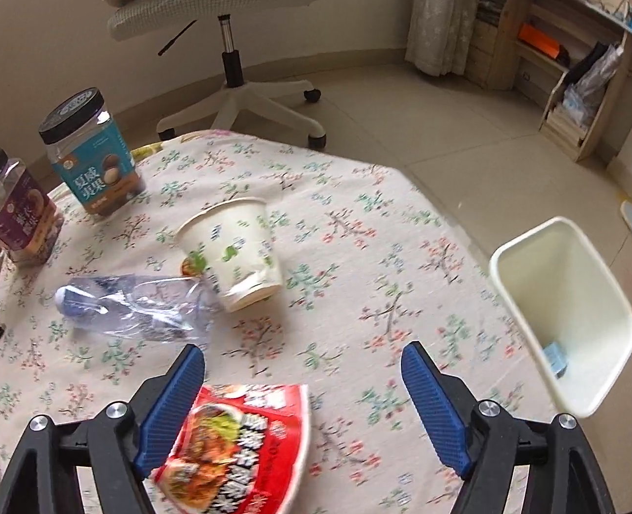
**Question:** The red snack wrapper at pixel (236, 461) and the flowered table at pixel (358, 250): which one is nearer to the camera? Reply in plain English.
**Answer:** The red snack wrapper, I think.

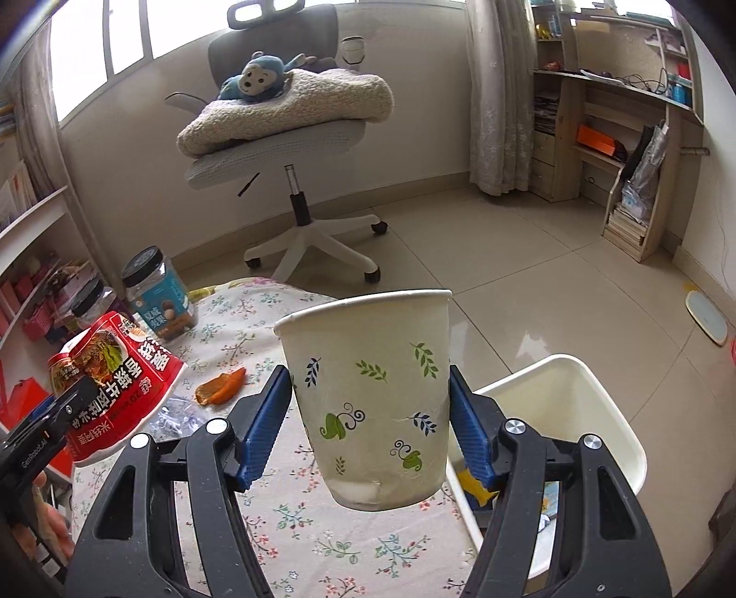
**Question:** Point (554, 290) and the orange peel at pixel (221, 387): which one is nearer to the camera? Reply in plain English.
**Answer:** The orange peel at pixel (221, 387), I think.

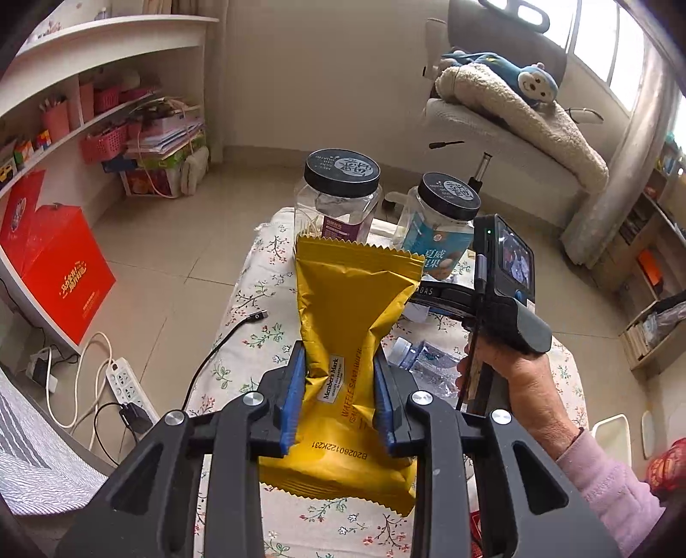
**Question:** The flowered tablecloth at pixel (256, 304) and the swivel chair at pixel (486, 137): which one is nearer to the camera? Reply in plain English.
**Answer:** The flowered tablecloth, I think.

